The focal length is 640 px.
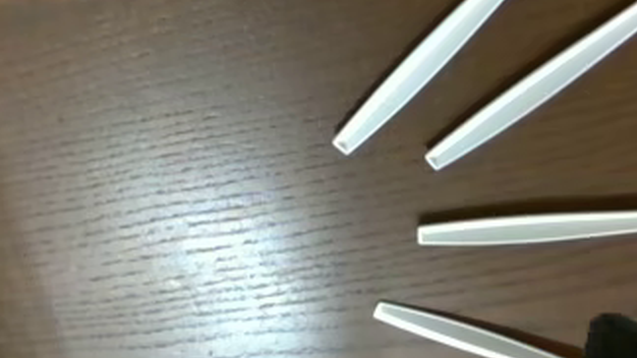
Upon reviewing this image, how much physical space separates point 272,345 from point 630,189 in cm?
15.3

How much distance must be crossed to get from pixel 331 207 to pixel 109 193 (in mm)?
86

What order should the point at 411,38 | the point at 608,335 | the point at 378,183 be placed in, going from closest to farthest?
the point at 608,335
the point at 411,38
the point at 378,183

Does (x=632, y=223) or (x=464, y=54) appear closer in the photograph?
(x=464, y=54)

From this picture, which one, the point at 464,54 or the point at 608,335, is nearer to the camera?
the point at 608,335

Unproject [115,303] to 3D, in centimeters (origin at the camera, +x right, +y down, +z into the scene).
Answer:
(-8.5, 5.2, 26.5)

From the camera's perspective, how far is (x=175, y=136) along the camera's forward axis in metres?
0.23

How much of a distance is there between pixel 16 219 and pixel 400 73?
0.16 metres

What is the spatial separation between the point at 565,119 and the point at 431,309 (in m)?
0.09

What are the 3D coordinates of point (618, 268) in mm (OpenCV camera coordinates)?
(116, 34, 260)

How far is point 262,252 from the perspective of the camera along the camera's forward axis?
0.26 metres

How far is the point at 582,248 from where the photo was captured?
0.26 meters

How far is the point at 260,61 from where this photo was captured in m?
0.22

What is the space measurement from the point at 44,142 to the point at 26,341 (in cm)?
9.5

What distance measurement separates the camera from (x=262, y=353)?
0.28 m

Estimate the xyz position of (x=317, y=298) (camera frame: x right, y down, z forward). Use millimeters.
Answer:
(-1, 48, 265)

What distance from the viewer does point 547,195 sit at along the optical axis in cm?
24.7

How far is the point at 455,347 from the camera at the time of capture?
275 mm

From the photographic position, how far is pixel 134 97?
0.749ft

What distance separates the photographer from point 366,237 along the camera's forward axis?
0.25m

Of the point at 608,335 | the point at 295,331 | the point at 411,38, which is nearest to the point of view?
the point at 608,335

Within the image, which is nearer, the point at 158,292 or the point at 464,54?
the point at 464,54

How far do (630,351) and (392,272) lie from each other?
0.566 ft
